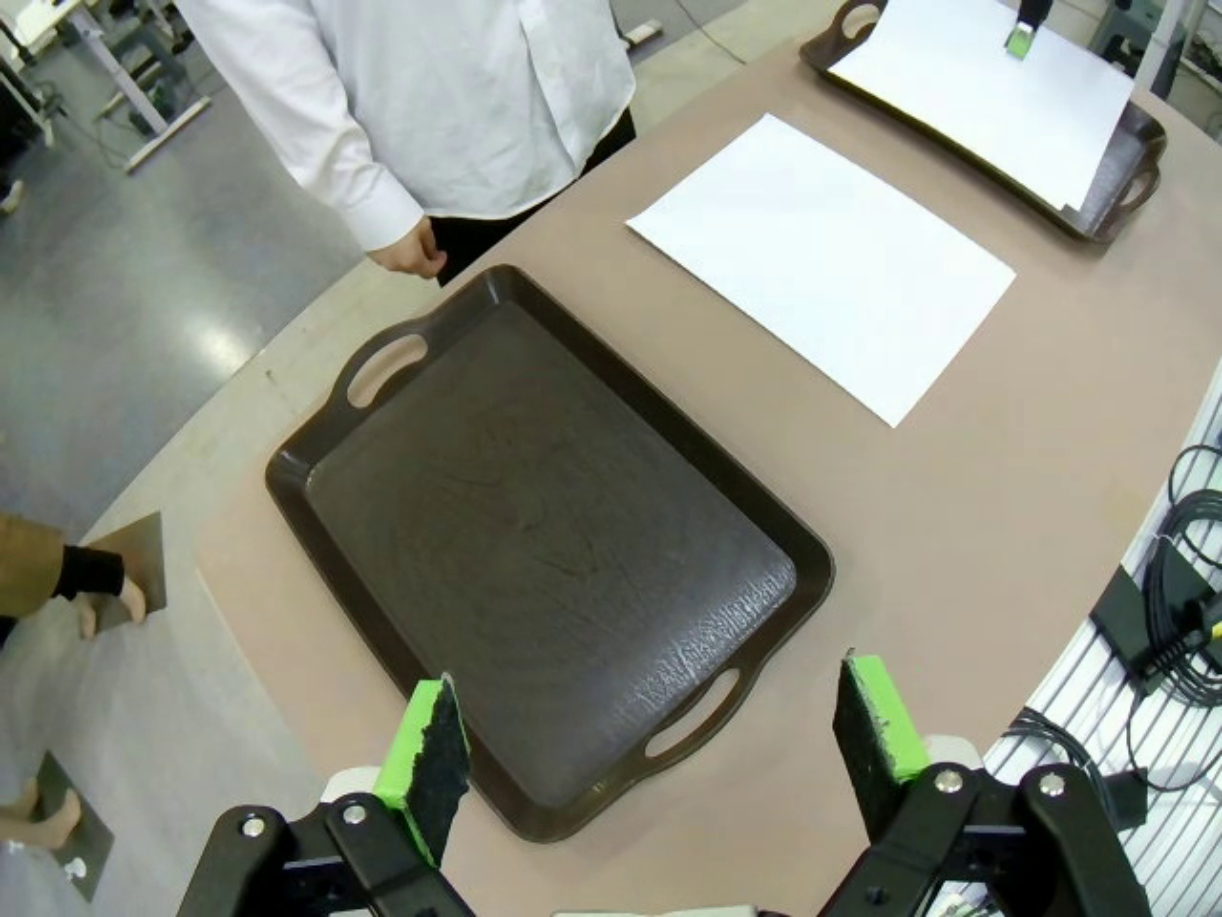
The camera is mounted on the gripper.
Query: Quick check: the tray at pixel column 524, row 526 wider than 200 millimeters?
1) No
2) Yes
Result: 2
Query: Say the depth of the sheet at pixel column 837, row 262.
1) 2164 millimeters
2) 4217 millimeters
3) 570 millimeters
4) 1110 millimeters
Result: 3
